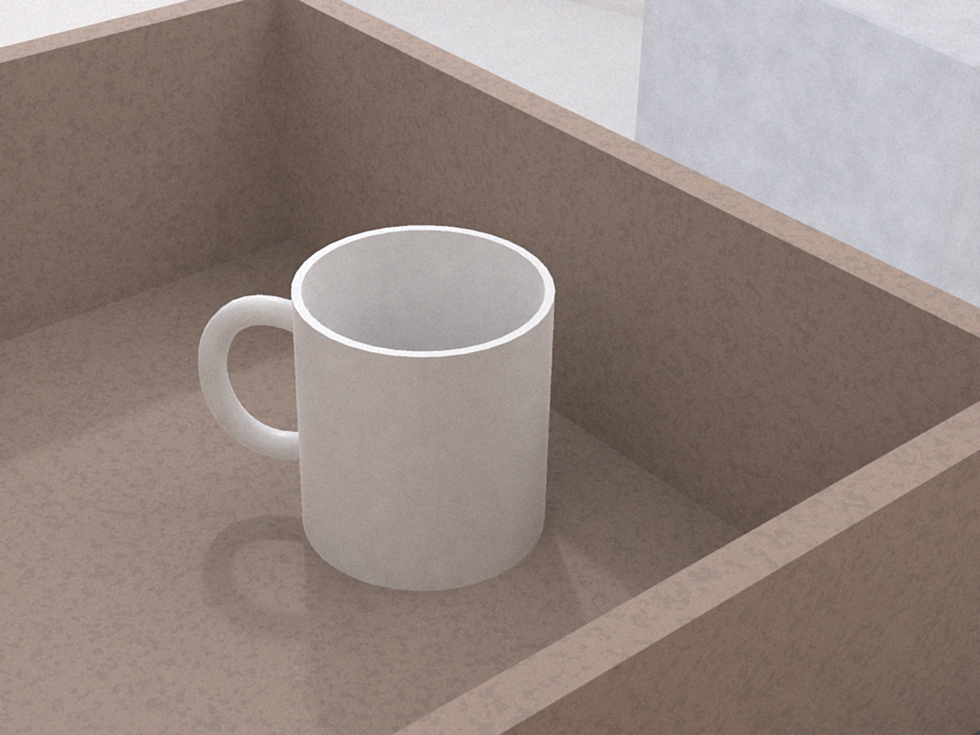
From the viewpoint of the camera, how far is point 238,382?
0.68m

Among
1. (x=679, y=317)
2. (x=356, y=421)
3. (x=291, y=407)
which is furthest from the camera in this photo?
(x=291, y=407)

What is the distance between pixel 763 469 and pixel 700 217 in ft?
0.29

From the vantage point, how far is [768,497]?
587mm

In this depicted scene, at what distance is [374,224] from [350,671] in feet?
0.78

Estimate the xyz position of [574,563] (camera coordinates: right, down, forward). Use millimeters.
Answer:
(29, 67, 588)

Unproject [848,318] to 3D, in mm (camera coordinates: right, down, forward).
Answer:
(110, -15, 530)

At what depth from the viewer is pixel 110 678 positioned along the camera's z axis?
0.54 m

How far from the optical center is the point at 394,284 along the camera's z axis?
60.4 centimetres

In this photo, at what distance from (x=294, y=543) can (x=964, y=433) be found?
243 mm

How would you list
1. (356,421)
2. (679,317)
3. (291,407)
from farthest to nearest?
(291,407) → (679,317) → (356,421)

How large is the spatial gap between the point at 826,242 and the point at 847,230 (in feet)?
5.39

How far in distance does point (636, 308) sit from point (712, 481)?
0.07 metres

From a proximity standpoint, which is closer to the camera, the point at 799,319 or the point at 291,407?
the point at 799,319

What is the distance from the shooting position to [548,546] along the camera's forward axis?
595 millimetres

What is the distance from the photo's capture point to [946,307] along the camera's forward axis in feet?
1.66

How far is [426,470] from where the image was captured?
548mm

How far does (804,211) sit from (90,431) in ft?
5.44

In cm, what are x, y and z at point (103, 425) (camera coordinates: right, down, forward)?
(-14.6, 2.2, 65.2)

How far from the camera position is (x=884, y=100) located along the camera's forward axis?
2.02 m

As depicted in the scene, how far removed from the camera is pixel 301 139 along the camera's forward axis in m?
0.74
